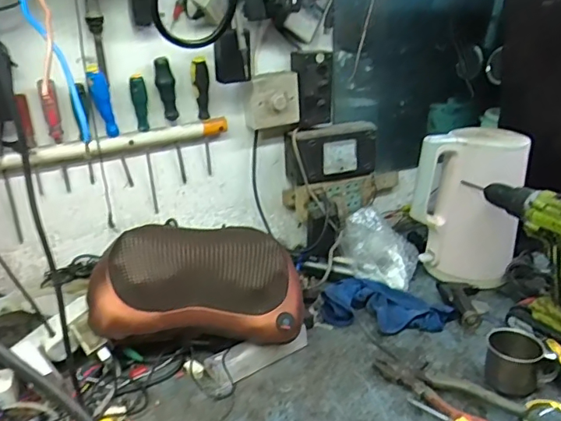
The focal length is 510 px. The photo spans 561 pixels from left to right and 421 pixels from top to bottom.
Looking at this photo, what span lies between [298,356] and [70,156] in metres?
0.456

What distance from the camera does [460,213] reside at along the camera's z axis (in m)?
0.886

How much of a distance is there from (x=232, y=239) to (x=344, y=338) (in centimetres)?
23.6

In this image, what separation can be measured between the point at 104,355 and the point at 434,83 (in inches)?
34.96

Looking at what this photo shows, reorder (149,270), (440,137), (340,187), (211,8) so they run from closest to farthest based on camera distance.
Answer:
(149,270), (211,8), (440,137), (340,187)

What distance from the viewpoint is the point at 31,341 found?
68.2 centimetres

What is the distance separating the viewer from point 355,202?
1011 mm

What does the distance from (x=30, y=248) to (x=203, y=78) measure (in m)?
0.386

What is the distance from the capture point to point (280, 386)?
0.702 metres

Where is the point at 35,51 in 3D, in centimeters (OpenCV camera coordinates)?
(-34.2, -22.2, 71.5)

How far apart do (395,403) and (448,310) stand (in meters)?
0.210

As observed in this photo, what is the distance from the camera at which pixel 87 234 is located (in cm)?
86.3

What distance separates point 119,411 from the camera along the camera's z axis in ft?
2.119

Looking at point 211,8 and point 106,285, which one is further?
point 211,8

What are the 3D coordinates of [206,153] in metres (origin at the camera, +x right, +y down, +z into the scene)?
(-0.129, -0.100, 0.896)

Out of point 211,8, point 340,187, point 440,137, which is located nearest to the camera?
point 211,8

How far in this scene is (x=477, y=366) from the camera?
0.715 meters

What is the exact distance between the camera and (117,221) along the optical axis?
86.3 cm

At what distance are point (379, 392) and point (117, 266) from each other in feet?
1.282

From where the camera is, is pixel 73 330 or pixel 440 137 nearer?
pixel 73 330

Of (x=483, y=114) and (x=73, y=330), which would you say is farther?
(x=483, y=114)

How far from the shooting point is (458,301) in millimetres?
832

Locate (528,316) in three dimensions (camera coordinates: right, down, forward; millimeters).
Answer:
(377, 160, 777)
